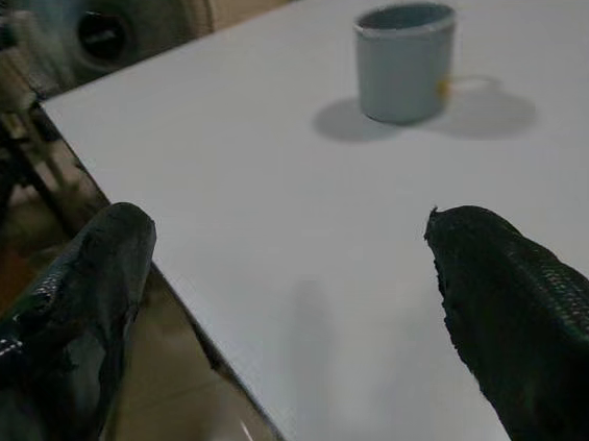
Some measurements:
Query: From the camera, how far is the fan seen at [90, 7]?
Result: 848 mm
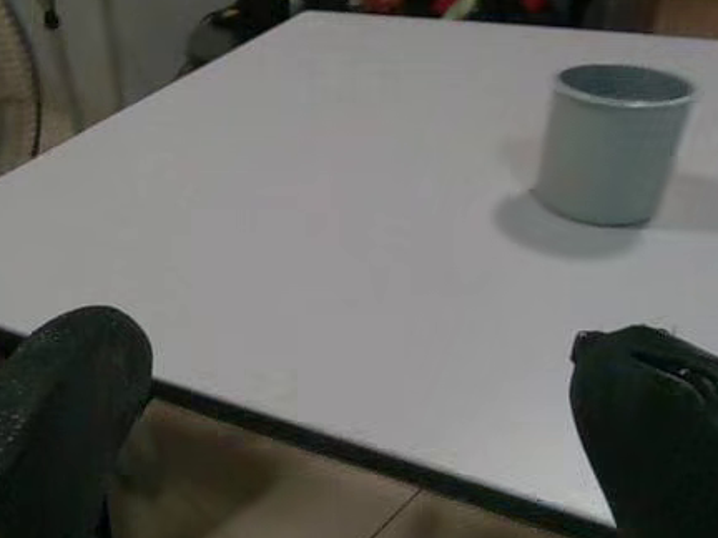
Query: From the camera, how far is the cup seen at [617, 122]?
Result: 365 mm
